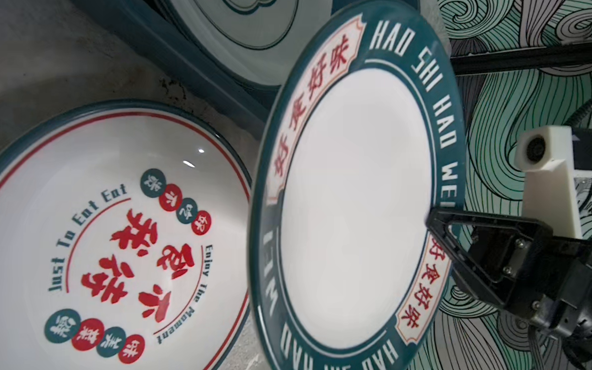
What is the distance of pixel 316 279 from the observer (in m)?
0.166

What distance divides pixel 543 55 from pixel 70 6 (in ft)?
2.928

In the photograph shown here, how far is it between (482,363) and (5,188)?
82.9 centimetres

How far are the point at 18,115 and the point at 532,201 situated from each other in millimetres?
344

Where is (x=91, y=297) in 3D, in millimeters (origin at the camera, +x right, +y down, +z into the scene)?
(-125, 65, 203)

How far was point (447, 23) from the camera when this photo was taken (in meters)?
0.777

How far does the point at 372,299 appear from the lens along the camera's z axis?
8.21 inches

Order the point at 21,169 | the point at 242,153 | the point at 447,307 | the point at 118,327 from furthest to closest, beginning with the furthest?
the point at 447,307 > the point at 242,153 > the point at 118,327 > the point at 21,169

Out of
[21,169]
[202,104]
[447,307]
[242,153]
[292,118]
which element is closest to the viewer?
[292,118]

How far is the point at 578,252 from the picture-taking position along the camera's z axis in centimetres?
21.9

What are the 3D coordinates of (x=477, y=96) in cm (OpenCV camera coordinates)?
(44.7, -19.8, 83.9)

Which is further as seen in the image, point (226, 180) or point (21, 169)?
point (226, 180)

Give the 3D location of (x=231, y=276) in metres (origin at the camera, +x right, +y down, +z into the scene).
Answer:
(-0.055, 0.074, 0.283)

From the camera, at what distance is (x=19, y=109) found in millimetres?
179

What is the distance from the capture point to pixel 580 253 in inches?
8.59

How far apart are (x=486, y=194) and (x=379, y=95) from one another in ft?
2.335

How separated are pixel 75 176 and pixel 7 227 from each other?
0.039 m

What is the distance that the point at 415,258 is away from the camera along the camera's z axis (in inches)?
9.43

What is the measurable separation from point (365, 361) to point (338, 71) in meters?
0.151

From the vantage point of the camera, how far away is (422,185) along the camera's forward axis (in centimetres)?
23.4

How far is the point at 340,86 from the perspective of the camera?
0.521 feet

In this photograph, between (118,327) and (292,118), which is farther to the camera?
(118,327)

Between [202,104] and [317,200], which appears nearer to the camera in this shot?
[317,200]
